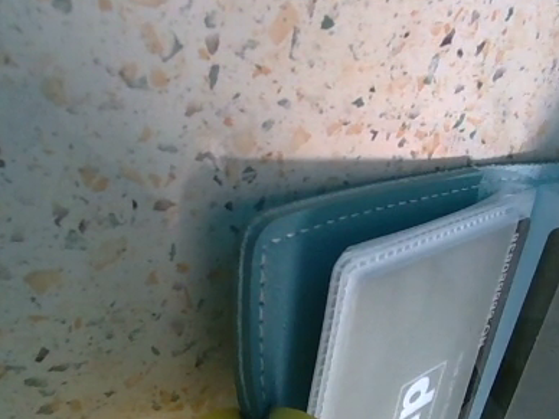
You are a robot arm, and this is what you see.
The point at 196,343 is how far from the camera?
It's about 0.090 metres away.
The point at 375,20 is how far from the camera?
It's about 0.086 metres away.
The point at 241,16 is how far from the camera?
It's about 0.073 metres away.
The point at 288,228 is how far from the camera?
It's about 0.080 metres away.
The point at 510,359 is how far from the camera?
It's about 0.127 metres away.
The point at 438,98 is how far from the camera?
It's about 0.101 metres away.
